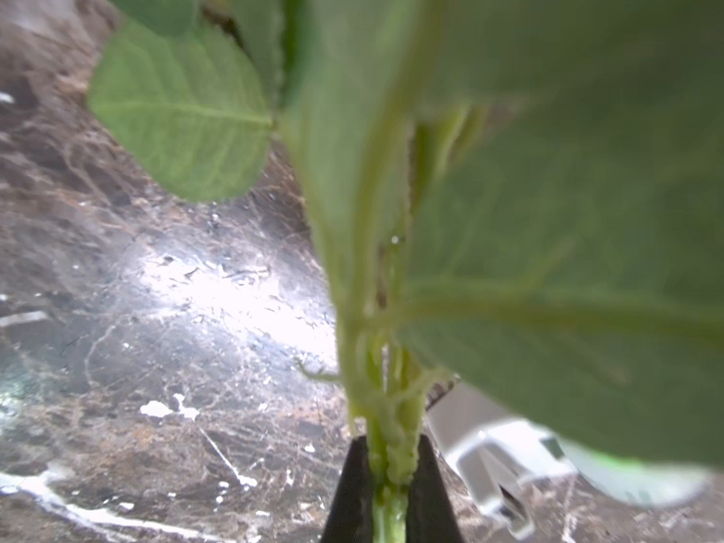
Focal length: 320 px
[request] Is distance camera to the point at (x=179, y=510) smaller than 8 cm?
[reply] No
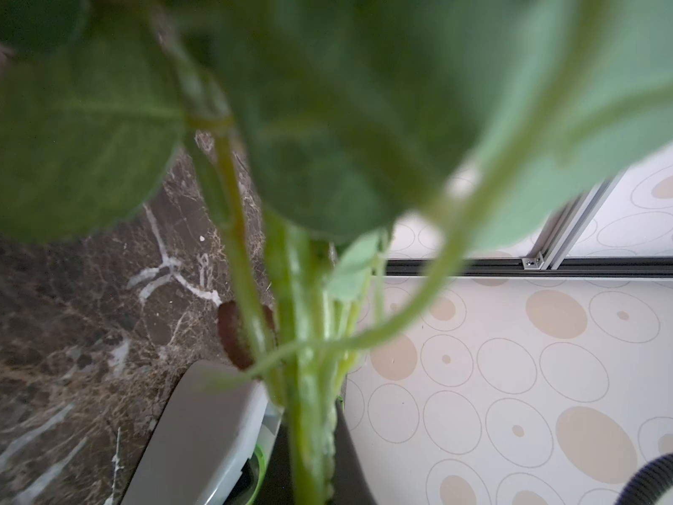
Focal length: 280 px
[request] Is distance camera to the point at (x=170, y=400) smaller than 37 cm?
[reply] Yes
